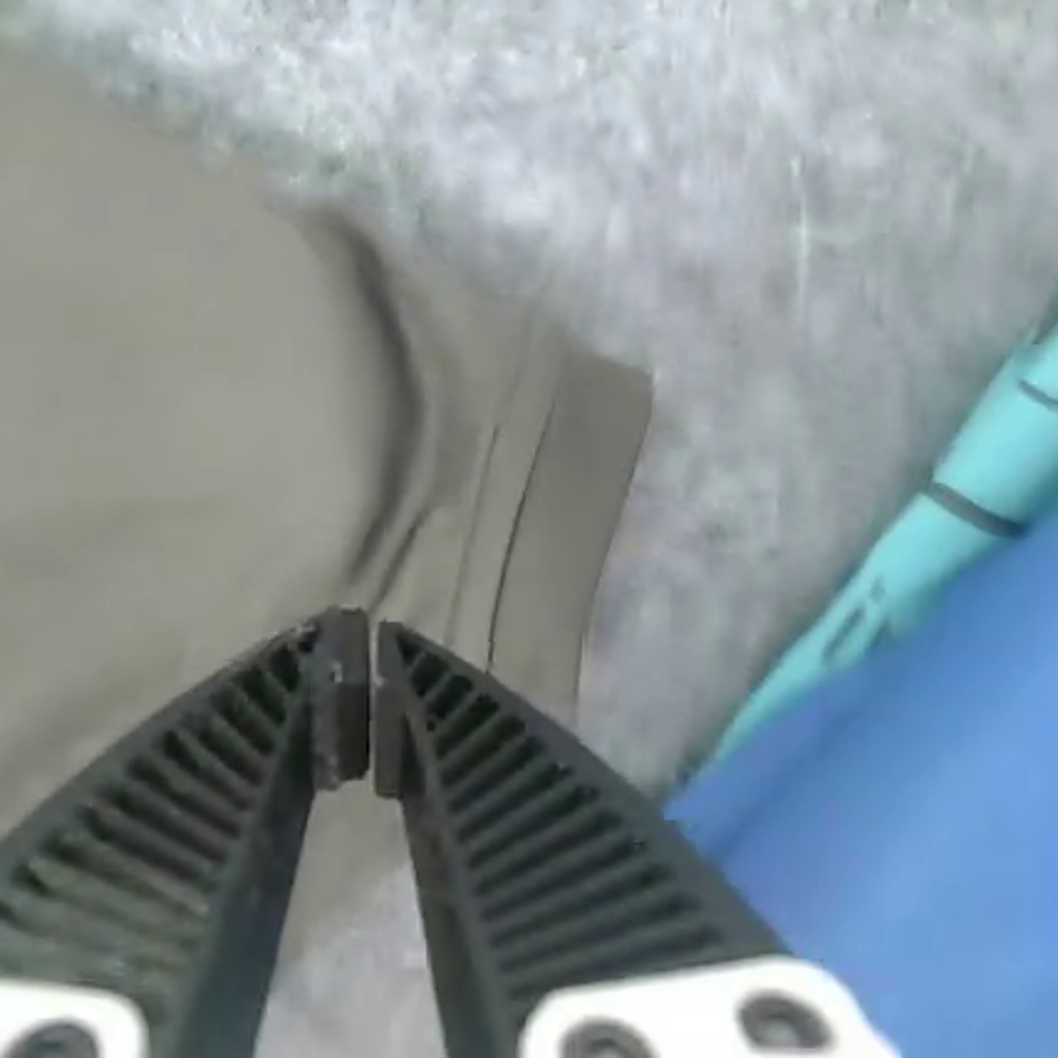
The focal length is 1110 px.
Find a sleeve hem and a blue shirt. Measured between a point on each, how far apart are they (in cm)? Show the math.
Sleeve hem: at (551, 491), depth ≈ 20.2 cm
Blue shirt: at (1022, 838), depth ≈ 18.3 cm
Offset in the image plane ≈ 9.4 cm
Depth offset = 20.2 - 18.3 = 1.9 cm
Straight-line distance = sqrt(offset in the image plane^2 + depth offset^2) = sqrt(9.4^2 + 1.9^2) = 9.6 cm
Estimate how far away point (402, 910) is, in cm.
21.8
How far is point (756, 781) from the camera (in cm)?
19.0
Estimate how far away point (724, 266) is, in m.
0.197
